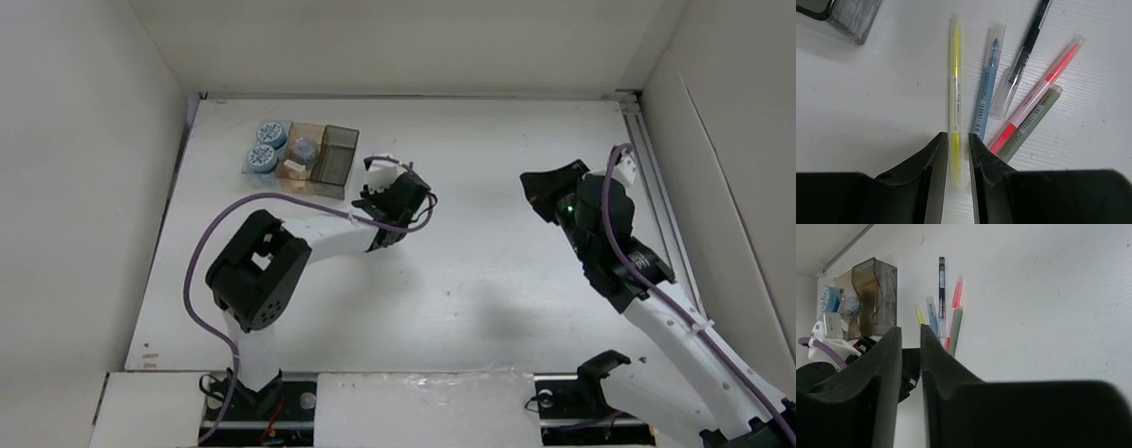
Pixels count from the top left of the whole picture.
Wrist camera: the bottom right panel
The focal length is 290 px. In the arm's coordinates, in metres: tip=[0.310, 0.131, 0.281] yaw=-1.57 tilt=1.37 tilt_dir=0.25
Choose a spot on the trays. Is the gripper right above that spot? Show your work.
Trays: pixel (874, 292)
Spot straight below the gripper: (1103, 369)
Offset right in the picture ~ -0.362 m
Offset up in the picture ~ 0.183 m
Picture right, in the arm's axes = (cos(yaw), sin(yaw)) = (cos(-1.57), sin(-1.57)) = (0.001, -1.000)
Picture up, in the arm's axes = (-sin(yaw), cos(yaw)) = (1.000, 0.001)
Move = offset right * picture right + offset up * picture up = -0.362 * (0.001, -1.000) + 0.183 * (1.000, 0.001) = (0.183, 0.362) m
New position = tip + move = (0.310, 0.131) + (0.183, 0.362) = (0.493, 0.493) m
Distance to move = sqrt(0.183**2 + 0.362**2) = 0.406 m
Lined up (within 0.02 m)? 0.406 >= 0.02, so no
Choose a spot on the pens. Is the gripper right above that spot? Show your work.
Pens: pixel (941, 292)
Spot straight below the gripper: (1103, 369)
Offset right in the picture ~ -0.220 m
Offset up in the picture ~ 0.151 m
Picture right, in the arm's axes = (cos(yaw), sin(yaw)) = (cos(-1.57), sin(-1.57)) = (0.001, -1.000)
Picture up, in the arm's axes = (-sin(yaw), cos(yaw)) = (1.000, 0.001)
Move = offset right * picture right + offset up * picture up = -0.220 * (0.001, -1.000) + 0.151 * (1.000, 0.001) = (0.151, 0.220) m
New position = tip + move = (0.310, 0.131) + (0.151, 0.220) = (0.461, 0.351) m
Distance to move = sqrt(0.151**2 + 0.220**2) = 0.267 m
Lined up (within 0.02 m)? 0.267 >= 0.02, so no
